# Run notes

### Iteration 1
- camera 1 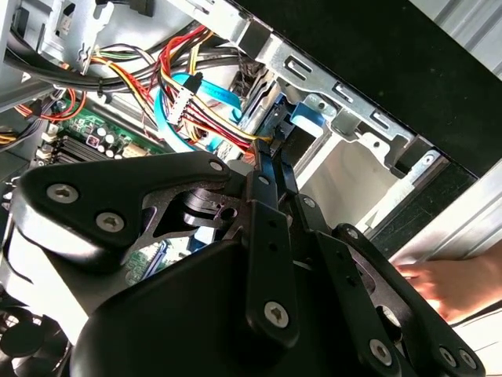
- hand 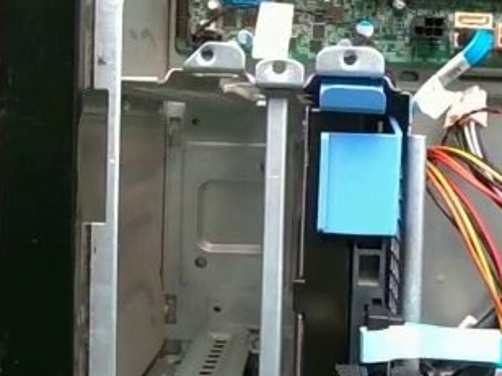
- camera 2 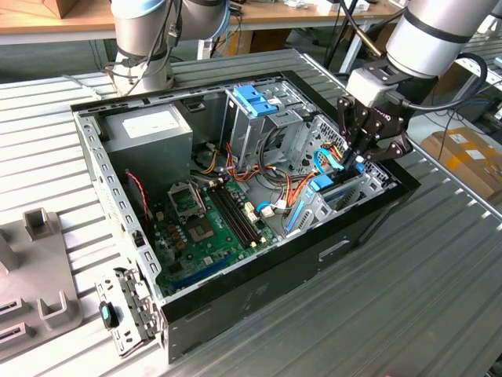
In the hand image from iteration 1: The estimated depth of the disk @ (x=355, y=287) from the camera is seventeen centimetres.

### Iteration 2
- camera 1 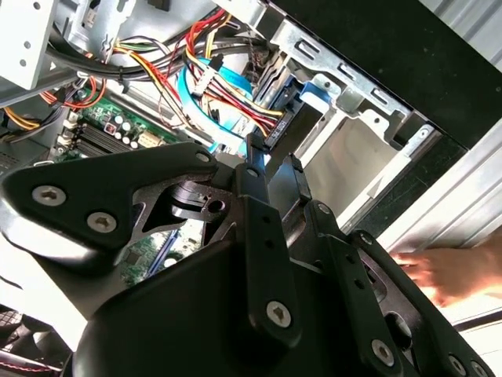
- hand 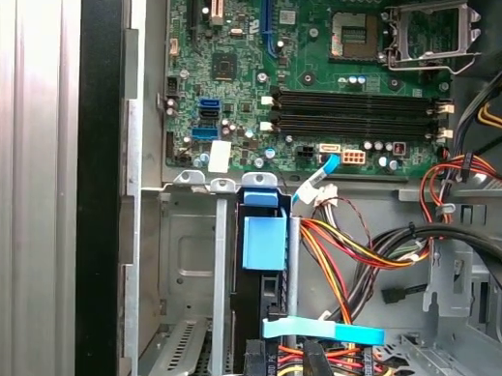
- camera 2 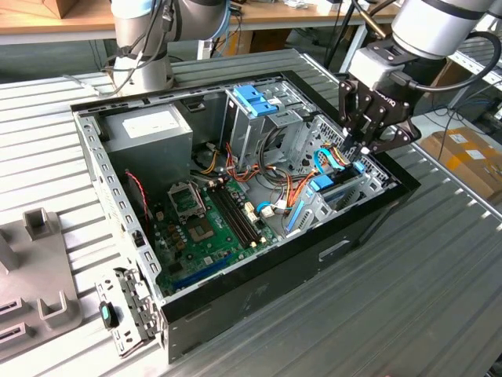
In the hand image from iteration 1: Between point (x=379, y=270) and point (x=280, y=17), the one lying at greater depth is point (x=280, y=17).
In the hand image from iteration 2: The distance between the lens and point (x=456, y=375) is twenty-six centimetres.
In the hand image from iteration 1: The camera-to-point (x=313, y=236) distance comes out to seventeen centimetres.
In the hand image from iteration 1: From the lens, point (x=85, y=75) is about fifteen centimetres away.
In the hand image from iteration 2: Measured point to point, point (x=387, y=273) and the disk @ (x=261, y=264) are twenty centimetres apart.
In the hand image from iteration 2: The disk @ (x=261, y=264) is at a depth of nineteen centimetres.
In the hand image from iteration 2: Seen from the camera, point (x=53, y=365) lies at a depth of thirty-four centimetres.
